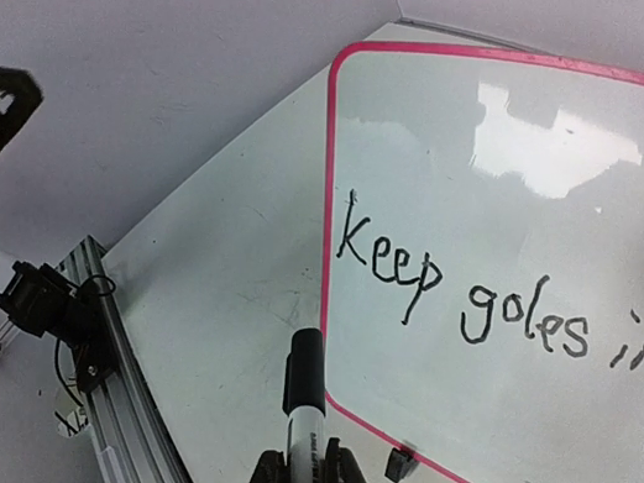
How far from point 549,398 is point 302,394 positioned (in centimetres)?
16.5

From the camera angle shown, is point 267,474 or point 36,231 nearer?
point 267,474

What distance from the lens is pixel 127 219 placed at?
69.8 cm

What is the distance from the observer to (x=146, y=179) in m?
0.68

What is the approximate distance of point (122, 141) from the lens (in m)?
0.63

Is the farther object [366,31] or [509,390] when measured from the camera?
[366,31]

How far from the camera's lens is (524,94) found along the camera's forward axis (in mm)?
174

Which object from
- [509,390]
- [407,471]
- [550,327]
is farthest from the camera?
[407,471]

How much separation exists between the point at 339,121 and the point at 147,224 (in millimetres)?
518

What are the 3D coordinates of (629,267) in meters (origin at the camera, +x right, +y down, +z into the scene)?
(0.141, 0.011, 0.160)

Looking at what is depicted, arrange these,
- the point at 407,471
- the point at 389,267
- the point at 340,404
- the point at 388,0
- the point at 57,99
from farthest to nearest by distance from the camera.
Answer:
the point at 388,0 > the point at 57,99 > the point at 340,404 > the point at 407,471 > the point at 389,267

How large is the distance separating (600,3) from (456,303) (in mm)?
497

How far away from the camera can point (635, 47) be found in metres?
0.42

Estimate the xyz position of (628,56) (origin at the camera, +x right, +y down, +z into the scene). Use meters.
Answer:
(0.419, -0.254, 0.441)

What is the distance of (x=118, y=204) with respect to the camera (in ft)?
2.21

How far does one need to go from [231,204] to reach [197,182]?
0.12 metres

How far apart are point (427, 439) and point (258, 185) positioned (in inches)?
16.98

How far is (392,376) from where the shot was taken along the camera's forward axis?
11.16 inches

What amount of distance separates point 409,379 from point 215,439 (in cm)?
23.2

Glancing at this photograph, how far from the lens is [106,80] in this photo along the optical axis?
56.8 cm

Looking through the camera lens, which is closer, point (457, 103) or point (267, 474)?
point (267, 474)

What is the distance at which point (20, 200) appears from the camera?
566 mm

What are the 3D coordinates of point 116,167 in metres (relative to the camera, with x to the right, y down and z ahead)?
(-0.338, -0.125, 0.642)
